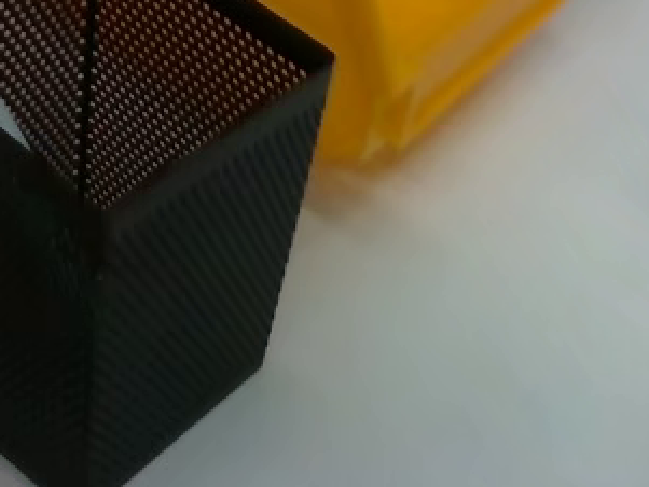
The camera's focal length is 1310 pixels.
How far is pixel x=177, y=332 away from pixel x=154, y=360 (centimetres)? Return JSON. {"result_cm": 0.8}
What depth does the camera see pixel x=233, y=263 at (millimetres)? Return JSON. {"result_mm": 303}
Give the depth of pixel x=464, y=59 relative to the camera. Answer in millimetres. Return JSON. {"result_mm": 408}
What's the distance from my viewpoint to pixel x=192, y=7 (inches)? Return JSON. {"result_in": 12.0}
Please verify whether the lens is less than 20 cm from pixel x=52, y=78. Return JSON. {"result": false}
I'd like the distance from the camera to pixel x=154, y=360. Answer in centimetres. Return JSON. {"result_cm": 29.7}
